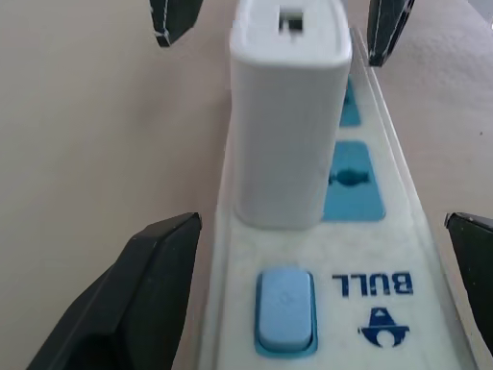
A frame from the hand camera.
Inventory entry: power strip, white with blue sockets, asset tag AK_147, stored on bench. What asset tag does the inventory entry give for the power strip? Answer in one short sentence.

The asset tag given for the power strip is AK_147.

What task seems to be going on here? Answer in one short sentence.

The gripper seems to be plugging a white adapter into a power strip, or pulling it out.

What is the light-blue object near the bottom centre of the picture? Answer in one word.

Switch

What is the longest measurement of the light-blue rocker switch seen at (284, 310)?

about 20 millimetres

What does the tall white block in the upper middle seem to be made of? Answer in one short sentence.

It seems to be made of plastic.

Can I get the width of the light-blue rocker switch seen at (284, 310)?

about 13 millimetres

